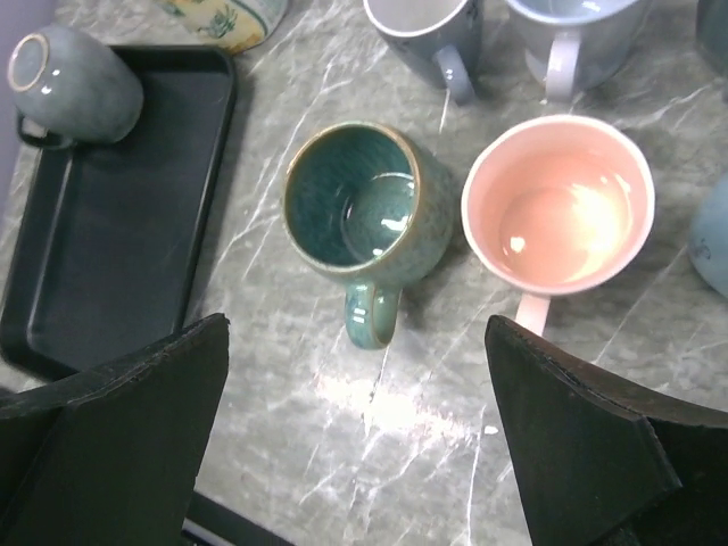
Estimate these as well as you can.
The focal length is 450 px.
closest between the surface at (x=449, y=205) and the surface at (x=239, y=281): The surface at (x=449, y=205)
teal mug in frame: Y
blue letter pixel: Not visible
